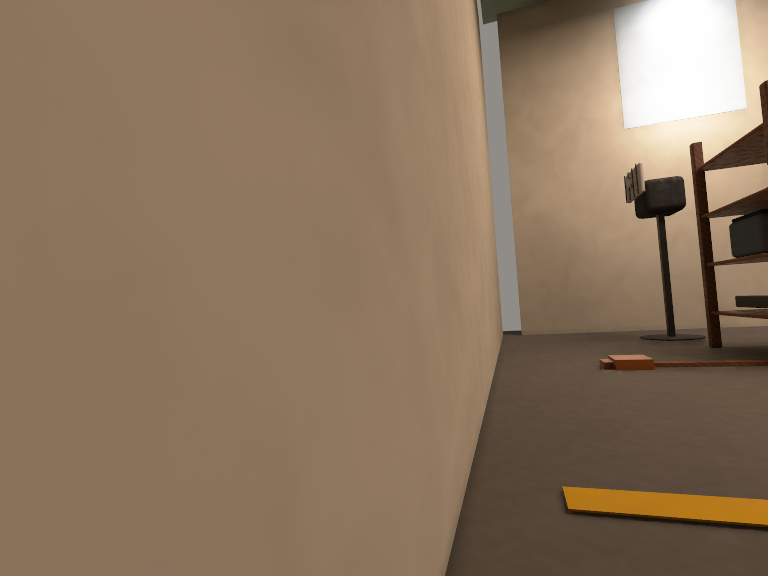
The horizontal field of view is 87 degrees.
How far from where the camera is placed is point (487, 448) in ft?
4.653

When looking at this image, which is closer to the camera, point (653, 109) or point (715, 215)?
point (715, 215)

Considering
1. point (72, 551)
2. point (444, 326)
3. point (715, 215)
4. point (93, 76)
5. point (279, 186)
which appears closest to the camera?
point (72, 551)

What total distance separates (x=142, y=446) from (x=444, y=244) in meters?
0.958

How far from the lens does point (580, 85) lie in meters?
5.441

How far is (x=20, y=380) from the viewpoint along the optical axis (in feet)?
0.452

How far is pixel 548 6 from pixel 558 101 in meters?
1.338

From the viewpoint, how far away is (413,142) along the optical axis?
793mm

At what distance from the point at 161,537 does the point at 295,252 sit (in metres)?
0.199

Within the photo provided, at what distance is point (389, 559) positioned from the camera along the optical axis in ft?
1.576

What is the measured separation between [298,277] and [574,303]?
570.5 centimetres

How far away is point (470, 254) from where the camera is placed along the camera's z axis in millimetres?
1793

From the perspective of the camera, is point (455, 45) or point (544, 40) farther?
point (544, 40)

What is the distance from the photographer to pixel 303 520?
30.4 cm

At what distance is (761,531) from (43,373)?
124.1 cm

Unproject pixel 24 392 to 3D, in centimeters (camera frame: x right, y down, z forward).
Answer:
(-12.2, 3.6, 13.9)

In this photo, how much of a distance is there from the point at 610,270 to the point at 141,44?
5933mm

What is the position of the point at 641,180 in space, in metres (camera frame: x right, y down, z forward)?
(2.503, -1.045, 3.962)

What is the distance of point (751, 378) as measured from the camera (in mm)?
2205

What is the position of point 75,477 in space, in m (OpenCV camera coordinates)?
(-0.115, 0.071, 0.152)

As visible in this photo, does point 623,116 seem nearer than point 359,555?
No

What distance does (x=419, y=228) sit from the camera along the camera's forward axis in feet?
2.582

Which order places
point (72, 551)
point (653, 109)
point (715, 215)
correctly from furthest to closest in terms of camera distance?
1. point (653, 109)
2. point (715, 215)
3. point (72, 551)
